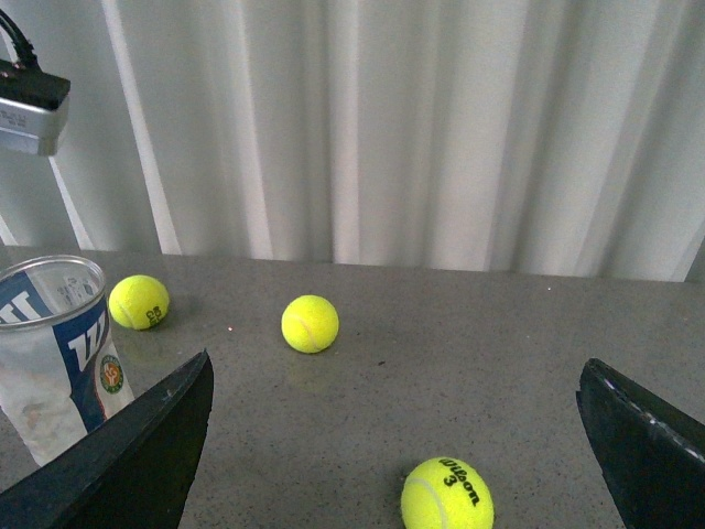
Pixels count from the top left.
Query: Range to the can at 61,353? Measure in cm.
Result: Around 25 cm
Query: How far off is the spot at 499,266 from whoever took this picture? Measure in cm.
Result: Around 74 cm
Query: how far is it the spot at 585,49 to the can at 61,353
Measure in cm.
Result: Around 65 cm
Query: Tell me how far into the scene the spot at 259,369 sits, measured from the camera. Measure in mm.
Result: Around 506 mm
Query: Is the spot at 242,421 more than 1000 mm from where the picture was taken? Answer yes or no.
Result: No
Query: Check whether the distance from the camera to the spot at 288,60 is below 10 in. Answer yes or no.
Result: No
